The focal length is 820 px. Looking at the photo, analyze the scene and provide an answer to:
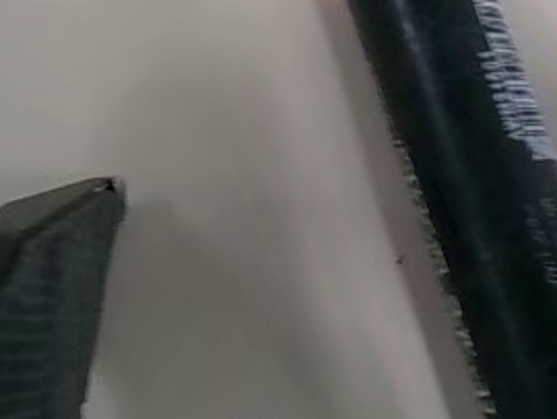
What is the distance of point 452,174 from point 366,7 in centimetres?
2.5

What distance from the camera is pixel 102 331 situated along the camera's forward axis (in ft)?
0.331

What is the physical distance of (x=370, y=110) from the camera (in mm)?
109

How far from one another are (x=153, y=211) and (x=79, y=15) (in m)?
0.027

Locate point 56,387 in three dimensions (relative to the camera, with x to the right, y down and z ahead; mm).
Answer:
(-21, 17, 81)

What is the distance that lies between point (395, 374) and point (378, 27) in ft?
0.142

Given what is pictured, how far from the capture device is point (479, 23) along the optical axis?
96mm

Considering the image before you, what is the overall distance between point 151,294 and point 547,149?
0.167ft

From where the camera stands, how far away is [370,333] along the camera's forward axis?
104 mm

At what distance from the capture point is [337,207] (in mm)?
106

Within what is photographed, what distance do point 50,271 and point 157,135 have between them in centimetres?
2.9

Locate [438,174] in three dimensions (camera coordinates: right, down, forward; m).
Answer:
(0.018, -0.004, 0.091)

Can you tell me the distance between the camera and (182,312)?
0.336ft

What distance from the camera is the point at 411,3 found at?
96 mm

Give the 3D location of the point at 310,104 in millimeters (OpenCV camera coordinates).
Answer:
(4, -14, 107)

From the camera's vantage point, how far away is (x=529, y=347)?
89 millimetres

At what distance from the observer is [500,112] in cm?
9.4
